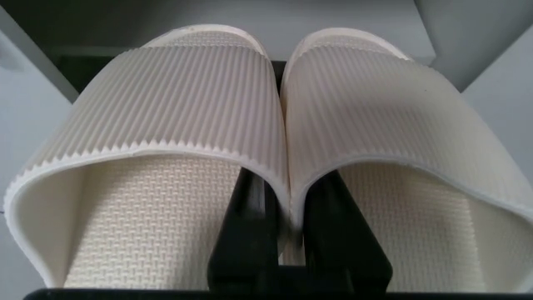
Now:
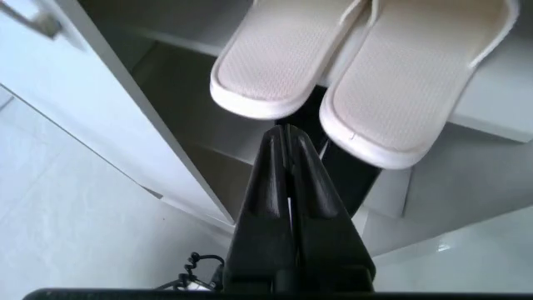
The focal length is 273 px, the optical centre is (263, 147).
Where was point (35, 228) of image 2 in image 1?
out of view
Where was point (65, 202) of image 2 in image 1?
out of view
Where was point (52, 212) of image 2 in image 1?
out of view
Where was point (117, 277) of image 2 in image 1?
out of view
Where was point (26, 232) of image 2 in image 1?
out of view
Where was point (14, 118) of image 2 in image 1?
out of view
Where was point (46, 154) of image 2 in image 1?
out of view
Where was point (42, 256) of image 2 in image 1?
out of view
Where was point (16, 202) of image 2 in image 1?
out of view
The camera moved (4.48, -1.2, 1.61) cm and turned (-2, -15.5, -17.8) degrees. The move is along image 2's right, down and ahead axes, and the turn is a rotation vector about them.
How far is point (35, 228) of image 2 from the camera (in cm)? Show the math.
In image 1: out of view, so can't triangulate
Depth ≈ 81.3 cm
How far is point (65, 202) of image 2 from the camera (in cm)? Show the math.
In image 1: out of view, so can't triangulate
Depth ≈ 83.7 cm
